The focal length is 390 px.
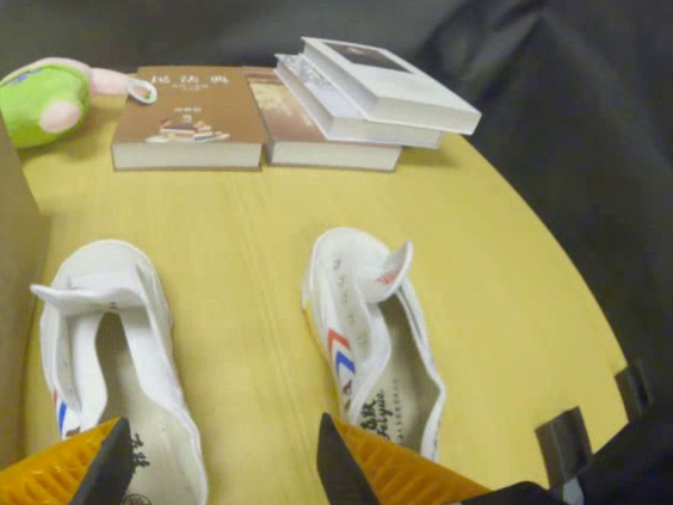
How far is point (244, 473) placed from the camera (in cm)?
21.1

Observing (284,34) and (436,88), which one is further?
(284,34)

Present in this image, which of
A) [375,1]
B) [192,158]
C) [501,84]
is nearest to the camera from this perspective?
[192,158]

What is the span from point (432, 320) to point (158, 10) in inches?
29.72

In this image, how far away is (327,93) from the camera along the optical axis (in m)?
0.475

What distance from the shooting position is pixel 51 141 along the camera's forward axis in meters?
0.379

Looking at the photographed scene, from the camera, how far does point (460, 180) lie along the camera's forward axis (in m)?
0.545

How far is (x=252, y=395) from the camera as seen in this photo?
25.0 centimetres

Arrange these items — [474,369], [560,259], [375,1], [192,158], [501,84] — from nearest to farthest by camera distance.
[474,369] < [192,158] < [560,259] < [375,1] < [501,84]

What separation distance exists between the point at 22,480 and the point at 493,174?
0.672 m

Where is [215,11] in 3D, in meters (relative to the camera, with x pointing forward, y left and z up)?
(0.602, 0.192, 0.548)

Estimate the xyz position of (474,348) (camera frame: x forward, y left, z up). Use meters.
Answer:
(0.332, -0.130, -0.094)

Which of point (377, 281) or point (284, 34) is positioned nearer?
point (377, 281)

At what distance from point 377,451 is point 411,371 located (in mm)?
138

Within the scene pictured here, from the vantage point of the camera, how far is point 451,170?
22.18 inches

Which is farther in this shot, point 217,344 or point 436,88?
point 436,88

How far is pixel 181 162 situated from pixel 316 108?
0.189 m

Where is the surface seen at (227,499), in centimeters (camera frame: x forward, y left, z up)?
(19.5, 5.8, -18.0)

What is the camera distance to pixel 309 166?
461mm

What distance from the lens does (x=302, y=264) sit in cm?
34.6

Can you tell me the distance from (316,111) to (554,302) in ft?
1.268

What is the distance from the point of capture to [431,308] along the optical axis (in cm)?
35.1

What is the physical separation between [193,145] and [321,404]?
1.014 feet
